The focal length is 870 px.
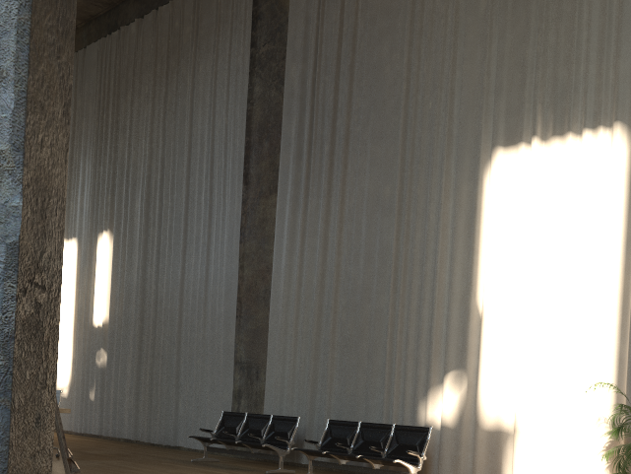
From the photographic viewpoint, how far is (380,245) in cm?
1286

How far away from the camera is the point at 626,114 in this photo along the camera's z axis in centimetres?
1061

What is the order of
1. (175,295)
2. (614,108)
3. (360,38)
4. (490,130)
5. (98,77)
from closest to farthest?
1. (614,108)
2. (490,130)
3. (360,38)
4. (175,295)
5. (98,77)

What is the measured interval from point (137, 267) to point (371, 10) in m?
6.85

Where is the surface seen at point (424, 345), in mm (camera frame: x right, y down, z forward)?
(1502, 1481, 11972)

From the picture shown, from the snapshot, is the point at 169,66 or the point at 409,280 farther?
the point at 169,66

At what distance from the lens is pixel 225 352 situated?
49.3ft

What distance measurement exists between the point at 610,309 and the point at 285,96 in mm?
6869

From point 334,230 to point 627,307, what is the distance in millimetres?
4890

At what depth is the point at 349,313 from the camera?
42.8 feet

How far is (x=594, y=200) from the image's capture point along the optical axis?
34.9 ft

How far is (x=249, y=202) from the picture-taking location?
15.5 m

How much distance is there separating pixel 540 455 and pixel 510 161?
3738 millimetres

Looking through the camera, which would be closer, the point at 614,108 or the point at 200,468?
the point at 614,108

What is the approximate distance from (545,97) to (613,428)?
4328mm

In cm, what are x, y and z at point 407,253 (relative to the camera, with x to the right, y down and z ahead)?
(128, 25, 1249)

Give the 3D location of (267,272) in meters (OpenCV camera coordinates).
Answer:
(-0.82, 0.60, 14.82)

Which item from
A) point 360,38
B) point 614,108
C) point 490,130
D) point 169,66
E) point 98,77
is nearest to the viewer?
point 614,108

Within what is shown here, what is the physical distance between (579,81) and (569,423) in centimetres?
407

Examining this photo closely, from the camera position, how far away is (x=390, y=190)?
42.4 feet

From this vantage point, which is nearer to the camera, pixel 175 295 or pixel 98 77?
pixel 175 295

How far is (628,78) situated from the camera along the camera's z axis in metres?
10.7

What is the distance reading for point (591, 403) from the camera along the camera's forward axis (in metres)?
10.1
